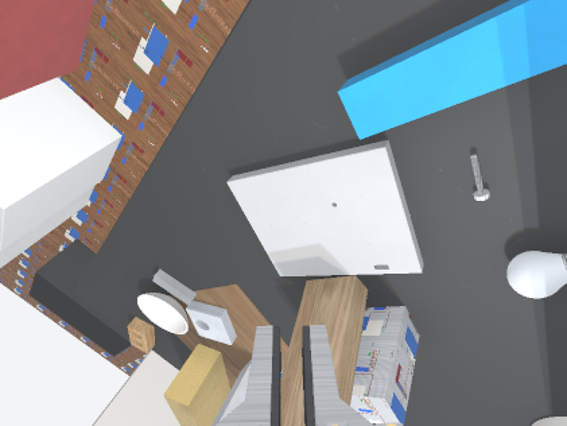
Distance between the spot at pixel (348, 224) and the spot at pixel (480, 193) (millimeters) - 101 millimeters
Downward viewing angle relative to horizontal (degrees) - 45°
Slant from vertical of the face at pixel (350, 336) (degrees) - 0°
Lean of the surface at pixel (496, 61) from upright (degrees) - 90°
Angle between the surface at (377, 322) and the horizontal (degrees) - 90°
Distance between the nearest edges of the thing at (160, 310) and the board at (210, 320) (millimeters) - 7 millimeters
